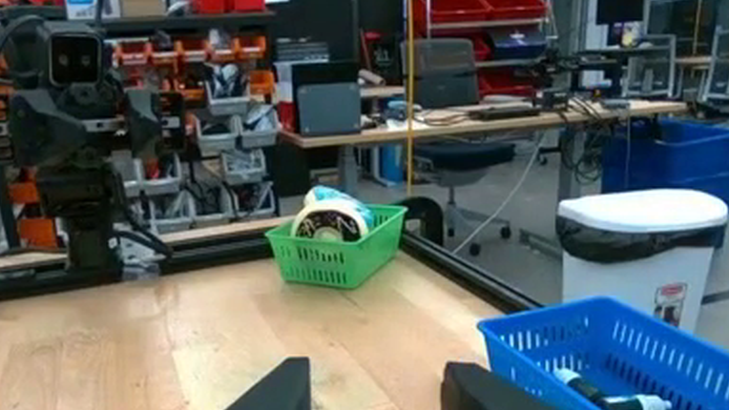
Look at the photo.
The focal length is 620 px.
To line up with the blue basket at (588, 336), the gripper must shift right.
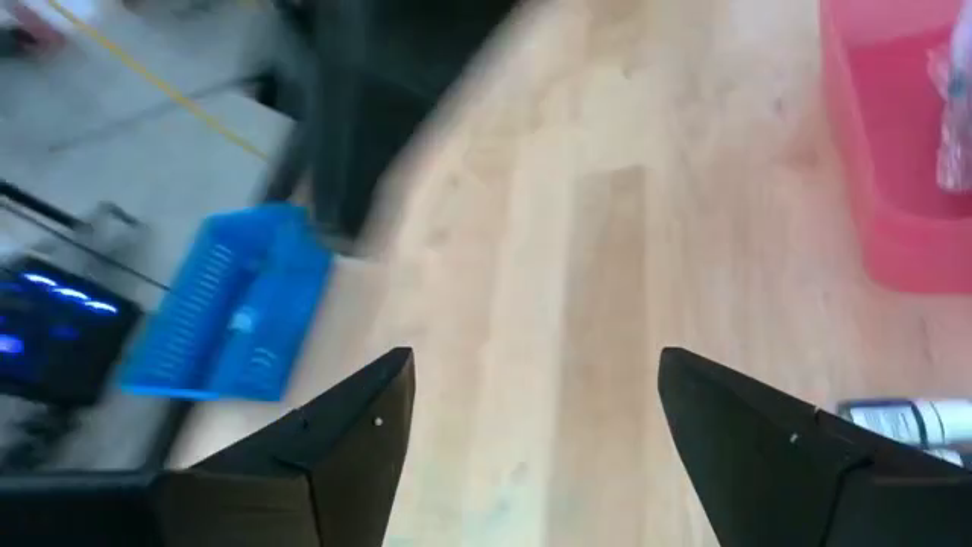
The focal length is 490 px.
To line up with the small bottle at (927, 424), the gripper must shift right.
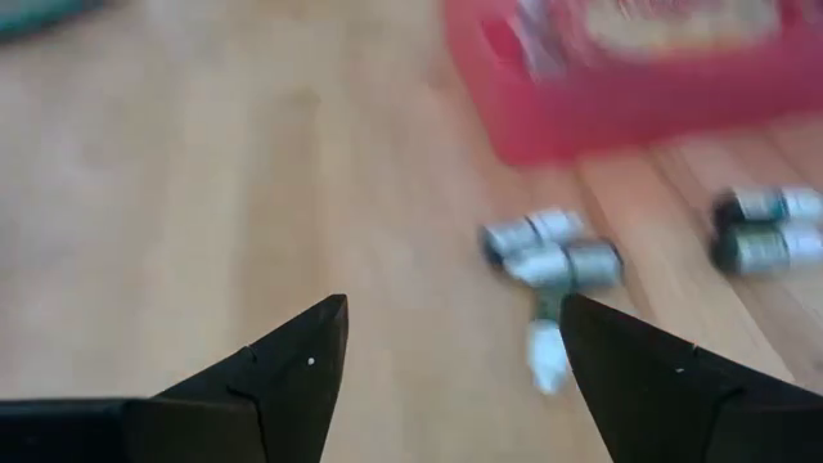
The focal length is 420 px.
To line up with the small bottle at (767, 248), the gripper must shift right.
